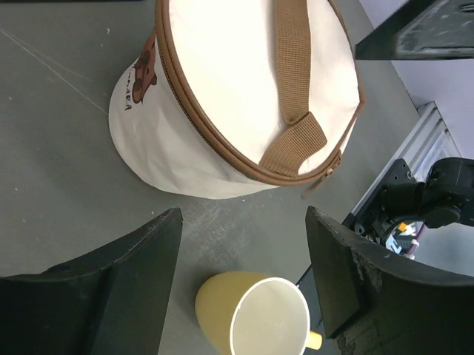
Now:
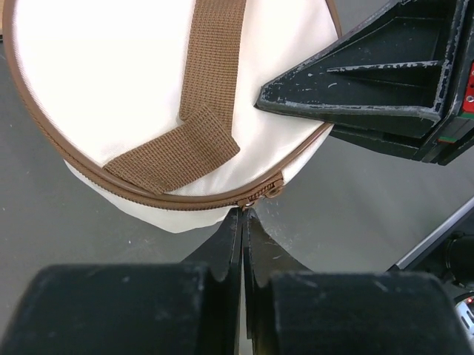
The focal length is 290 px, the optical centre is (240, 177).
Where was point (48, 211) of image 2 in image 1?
[66, 188]
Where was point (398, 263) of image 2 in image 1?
[352, 211]
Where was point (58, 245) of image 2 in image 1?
[82, 222]
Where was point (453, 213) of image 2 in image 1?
[380, 171]
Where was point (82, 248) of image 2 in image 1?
[107, 222]
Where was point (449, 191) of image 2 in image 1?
[376, 155]
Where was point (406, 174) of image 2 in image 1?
[350, 143]
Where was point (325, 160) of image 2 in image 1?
hidden
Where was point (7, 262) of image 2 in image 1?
[27, 245]
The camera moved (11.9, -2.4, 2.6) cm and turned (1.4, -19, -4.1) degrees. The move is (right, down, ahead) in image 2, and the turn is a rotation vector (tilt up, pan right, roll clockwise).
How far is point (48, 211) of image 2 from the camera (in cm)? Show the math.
In image 1: (66, 188)
Lens distortion: small
Corrected for the turn = (66, 188) rotated by (-1.4, 19, 4.1) degrees = (178, 186)
Disparity in x = 178 - 48 = 130 px
Pixels from centre = 178 - 240 = -62 px
Depth = (focal length * move right - pixels from centre * move ahead) / disparity = (290 * 11.9 - (-62) * 2.6) / 130 = (3451 - (-161.2)) / 130 = 3612.2 / 130 = 27.8 cm
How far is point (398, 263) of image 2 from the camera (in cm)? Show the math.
In image 1: (352, 211)
Lens distortion: small
Corrected for the turn = (352, 211) rotated by (-1.4, 19, 4.1) degrees = (481, 240)
Disparity in x = 481 - 398 = 83 px
Pixels from centre = 481 - 240 = 241 px
Depth = (focal length * move right - pixels from centre * move ahead) / disparity = (290 * 11.9 - 241 * 2.6) / 83 = (3451 - 626.6) / 83 = 2824.4 / 83 = 34.0 cm
